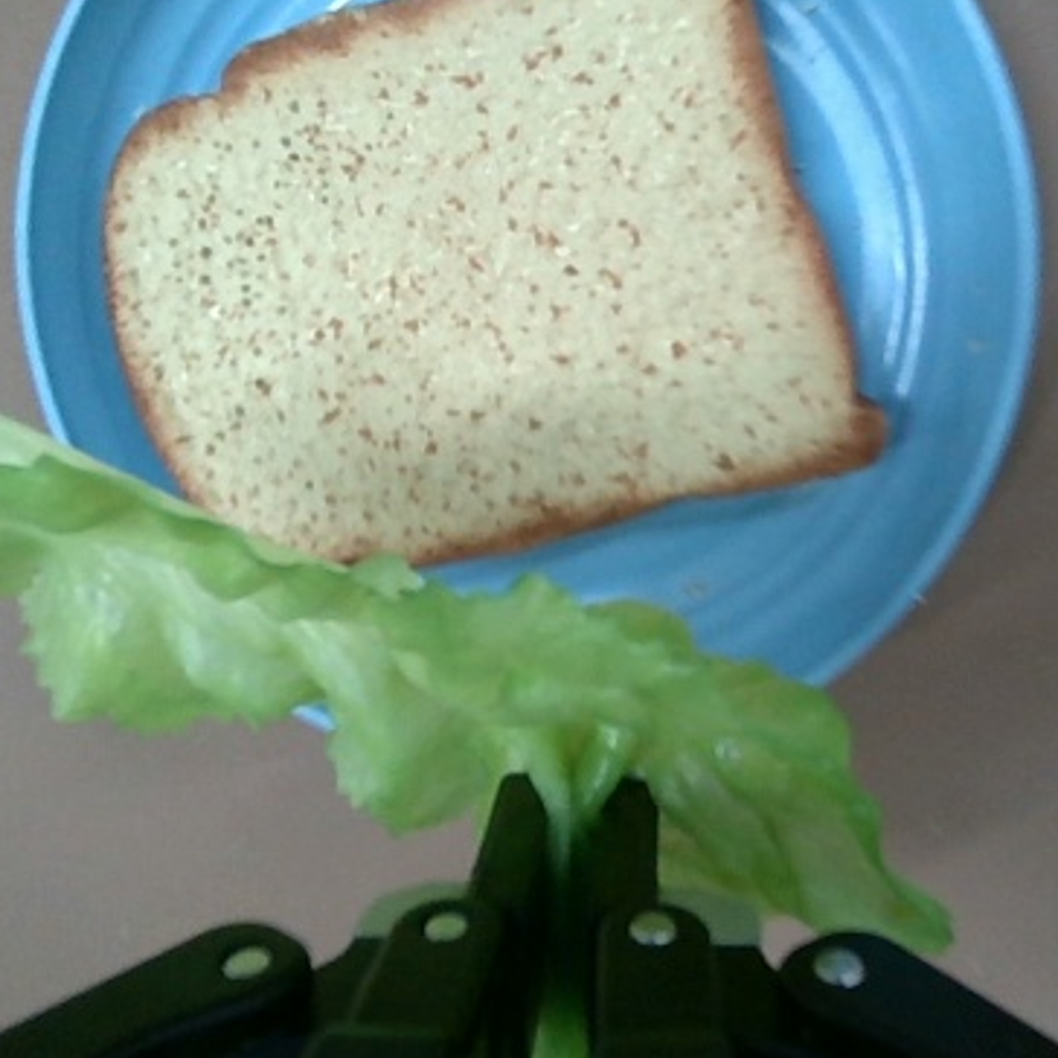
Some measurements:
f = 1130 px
Prompt: Looking at the bread slice at (472,274), how wide is it? (Unit: cm) A rough figure will do.
Response: It measures about 14 cm.

Prompt: please estimate depth for the bread slice at (472,274)
(Unit: cm) A rough figure will do.
Response: About 22 cm.

